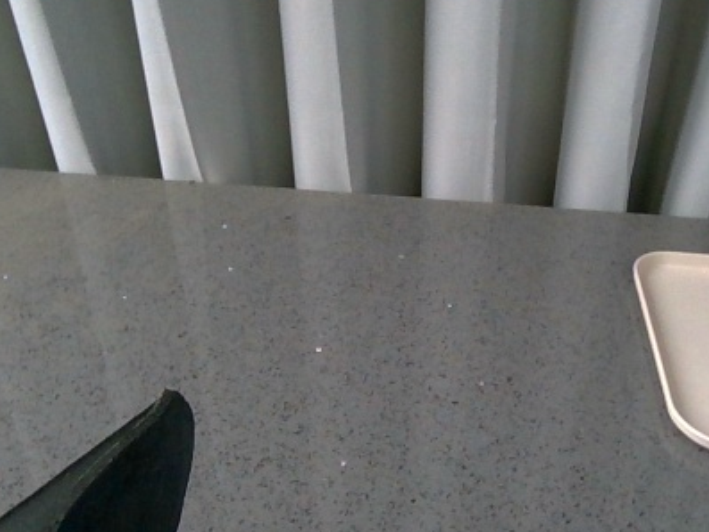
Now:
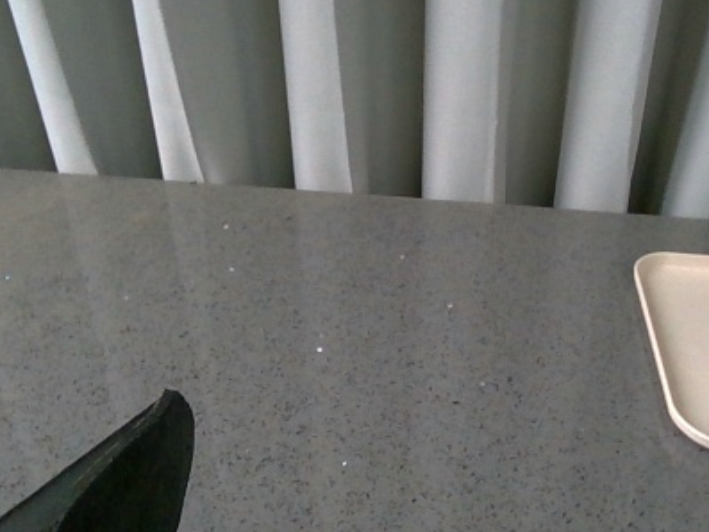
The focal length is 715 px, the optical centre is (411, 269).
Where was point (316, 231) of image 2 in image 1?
[316, 230]
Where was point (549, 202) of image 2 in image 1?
[548, 201]
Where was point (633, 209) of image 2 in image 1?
[632, 209]
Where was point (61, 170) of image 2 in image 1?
[61, 169]
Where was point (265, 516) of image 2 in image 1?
[263, 517]
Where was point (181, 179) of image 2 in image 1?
[180, 178]
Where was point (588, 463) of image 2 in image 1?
[587, 463]
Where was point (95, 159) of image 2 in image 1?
[93, 159]
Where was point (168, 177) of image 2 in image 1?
[168, 176]
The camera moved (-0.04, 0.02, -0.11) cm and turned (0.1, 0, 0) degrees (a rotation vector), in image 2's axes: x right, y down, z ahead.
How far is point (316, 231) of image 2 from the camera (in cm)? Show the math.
Match in image 1: (316, 230)
Lens distortion: small
With the camera's turn undone = (316, 230) rotated by (-0.1, 0, 0) degrees = (316, 231)
Shift in x = 316 - 316 = 0 px, too small to triangulate
Estimated depth: about 64.6 cm
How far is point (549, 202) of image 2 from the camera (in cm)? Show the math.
Match in image 1: (548, 201)
Lens distortion: small
With the camera's turn undone = (548, 201) rotated by (-0.1, 0, 0) degrees = (548, 202)
Shift in x = 548 - 549 = -1 px, too small to triangulate
Estimated depth: about 73.7 cm
